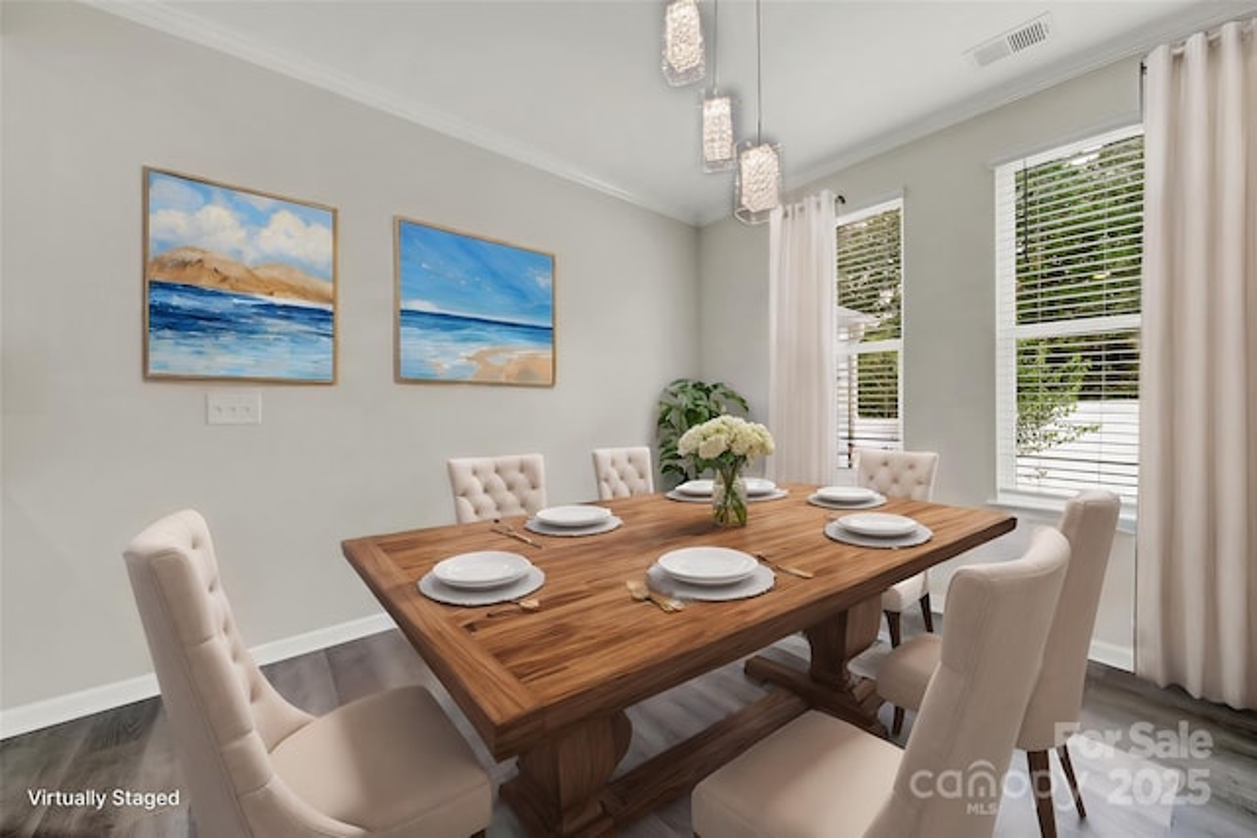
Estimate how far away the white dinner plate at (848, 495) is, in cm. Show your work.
Opposite edges: (815, 495), (880, 495)
True size ≈ 27.4 cm
Size in pixels = 880 - 815 = 65 px
Focal length ≈ 500 px
Depth = focal length · true size / size in pixels = 500 · 27.4 / 65 = 210.8 cm
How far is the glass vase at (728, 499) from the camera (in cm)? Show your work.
Opposite edges: (729, 464), (733, 526)
True size ≈ 22.1 cm
Size in pixels = √((733 - 729)² + (526 - 464)²) = 62 px
Depth = focal length · true size / size in pixels = 500 · 22.1 / 62 = 178.2 cm
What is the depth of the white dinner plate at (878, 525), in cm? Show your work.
Opposite edges: (838, 525), (919, 525)
True size ≈ 25.2 cm
Size in pixels = 919 - 838 = 81 px
Depth = focal length · true size / size in pixels = 500 · 25.2 / 81 = 155.6 cm
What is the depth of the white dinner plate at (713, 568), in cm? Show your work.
Opposite edges: (656, 564), (759, 564)
True size ≈ 24.6 cm
Size in pixels = 759 - 656 = 103 px
Depth = focal length · true size / size in pixels = 500 · 24.6 / 103 = 119.4 cm
